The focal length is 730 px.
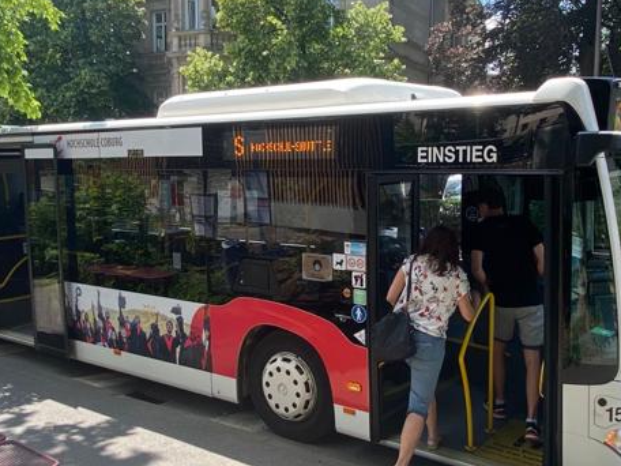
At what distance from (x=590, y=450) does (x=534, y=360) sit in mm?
1004

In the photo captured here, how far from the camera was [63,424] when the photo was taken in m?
6.70

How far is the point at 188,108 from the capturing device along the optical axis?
717 centimetres

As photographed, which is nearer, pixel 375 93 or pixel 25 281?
pixel 375 93

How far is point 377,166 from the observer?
5.32 m

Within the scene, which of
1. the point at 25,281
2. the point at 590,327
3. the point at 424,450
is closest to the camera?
the point at 590,327

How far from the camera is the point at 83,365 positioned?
881 centimetres

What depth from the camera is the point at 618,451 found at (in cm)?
426

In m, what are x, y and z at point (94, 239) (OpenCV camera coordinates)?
(-2.26, 0.06, 7.74)

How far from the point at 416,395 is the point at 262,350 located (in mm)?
1760

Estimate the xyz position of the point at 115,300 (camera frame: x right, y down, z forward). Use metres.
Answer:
(-2.00, 0.69, 7.58)

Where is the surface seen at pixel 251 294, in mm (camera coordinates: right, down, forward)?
(-503, 531, 6285)

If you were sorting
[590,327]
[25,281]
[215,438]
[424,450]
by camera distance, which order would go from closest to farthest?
[590,327], [424,450], [215,438], [25,281]

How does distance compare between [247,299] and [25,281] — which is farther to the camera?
[25,281]

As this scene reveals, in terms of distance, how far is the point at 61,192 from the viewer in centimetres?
800

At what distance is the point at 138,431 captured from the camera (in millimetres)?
6490

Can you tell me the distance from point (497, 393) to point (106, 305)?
413 centimetres

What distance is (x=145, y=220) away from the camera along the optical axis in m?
7.18

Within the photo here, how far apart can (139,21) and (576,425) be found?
127 feet

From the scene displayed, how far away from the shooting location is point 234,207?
635 centimetres

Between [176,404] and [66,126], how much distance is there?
3295mm

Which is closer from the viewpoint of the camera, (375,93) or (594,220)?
(594,220)

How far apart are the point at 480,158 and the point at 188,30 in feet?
118
